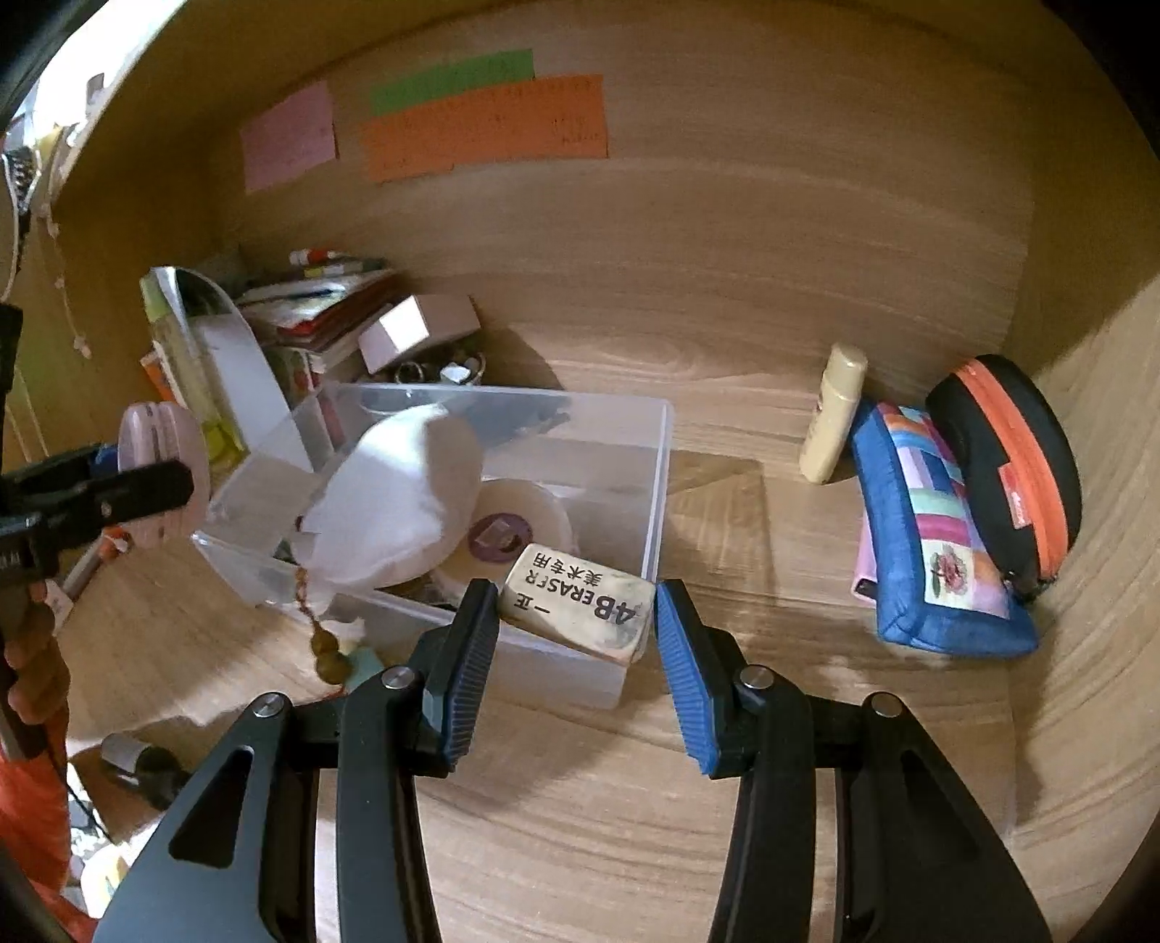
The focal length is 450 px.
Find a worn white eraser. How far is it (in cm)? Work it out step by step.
Position in the image: (562, 597)
Edge pixels: (507, 578), (649, 627)
Size in pixels = √((649 - 507)² + (627 - 578)²) = 150 px
Real size ≈ 4.0 cm
Distance from the camera = focal length · real size / size in pixels = 450 · 4.0 / 150 = 12.0 cm
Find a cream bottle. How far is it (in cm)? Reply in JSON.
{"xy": [843, 374], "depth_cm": 23.4}
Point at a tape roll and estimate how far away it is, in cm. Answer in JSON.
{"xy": [513, 515], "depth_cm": 20.0}
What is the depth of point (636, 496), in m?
0.29
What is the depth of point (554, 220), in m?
0.28
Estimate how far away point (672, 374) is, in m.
0.33
